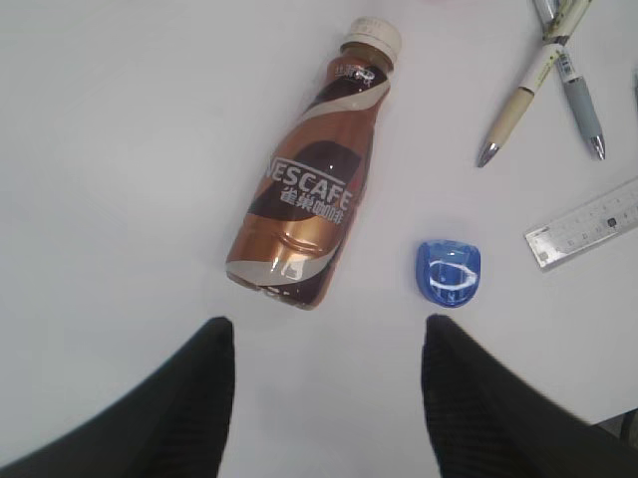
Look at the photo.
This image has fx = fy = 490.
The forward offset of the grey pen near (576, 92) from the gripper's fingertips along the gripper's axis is 228 millimeters.
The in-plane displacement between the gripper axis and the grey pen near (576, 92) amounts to 162 millimeters right and 37 millimeters up.
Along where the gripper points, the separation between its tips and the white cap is 191 millimeters.
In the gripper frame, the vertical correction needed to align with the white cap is 74 millimeters up.
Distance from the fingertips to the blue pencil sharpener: 192 millimeters.
